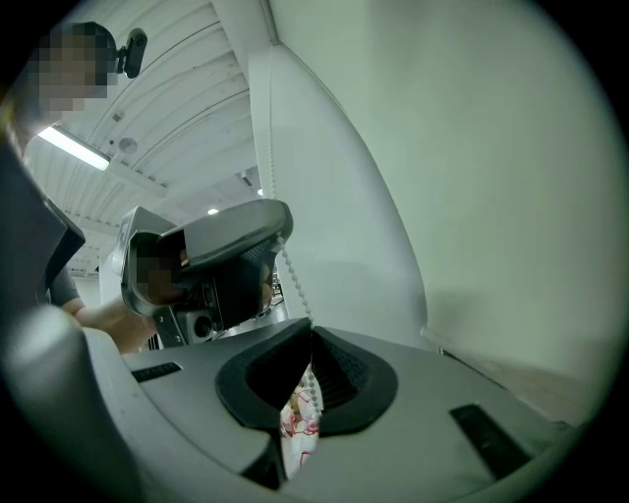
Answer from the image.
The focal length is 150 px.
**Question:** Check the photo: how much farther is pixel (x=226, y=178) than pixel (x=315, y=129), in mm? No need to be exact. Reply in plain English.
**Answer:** Depth-wise, pixel (x=226, y=178) exceeds pixel (x=315, y=129) by 1363mm.

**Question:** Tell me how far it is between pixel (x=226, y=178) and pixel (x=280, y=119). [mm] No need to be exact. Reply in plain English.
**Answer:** A straight line from pixel (x=226, y=178) to pixel (x=280, y=119) would be 1774mm long.

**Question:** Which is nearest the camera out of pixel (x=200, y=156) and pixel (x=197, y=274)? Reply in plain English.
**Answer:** Of pixel (x=200, y=156) and pixel (x=197, y=274), nearest the camera position is pixel (x=197, y=274).

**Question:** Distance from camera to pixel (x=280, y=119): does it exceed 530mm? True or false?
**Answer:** False.

